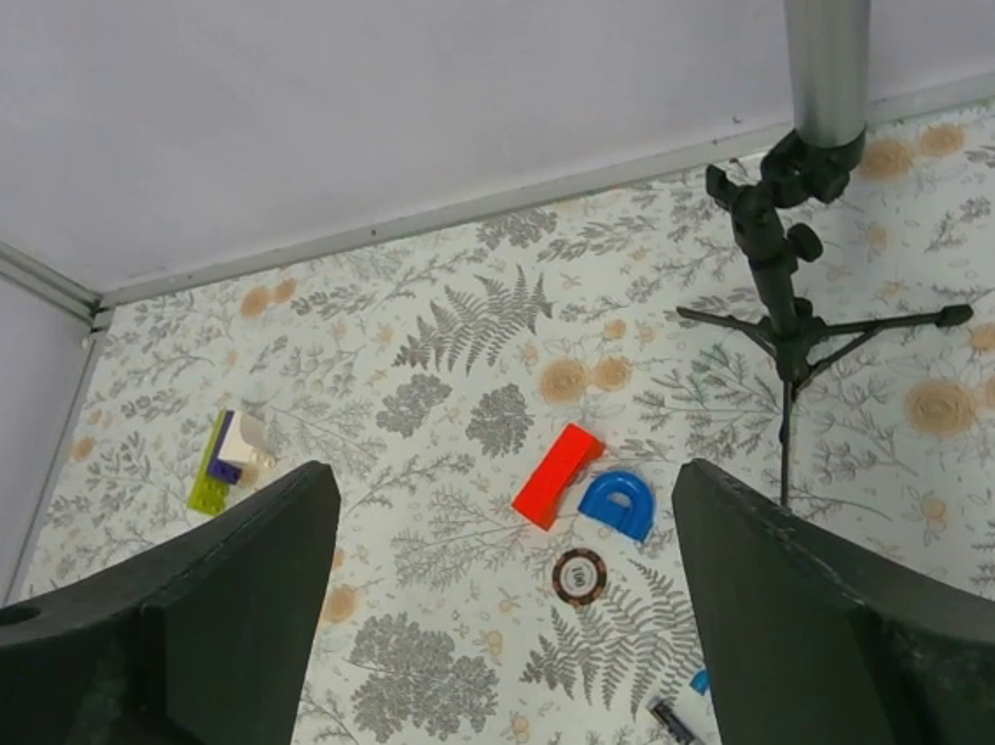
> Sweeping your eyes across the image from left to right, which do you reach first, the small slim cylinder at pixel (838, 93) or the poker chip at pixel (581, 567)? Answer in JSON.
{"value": "the poker chip"}
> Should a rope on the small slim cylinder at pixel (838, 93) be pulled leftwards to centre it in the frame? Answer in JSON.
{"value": "yes"}
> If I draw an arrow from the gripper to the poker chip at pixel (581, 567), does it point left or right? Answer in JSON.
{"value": "right"}
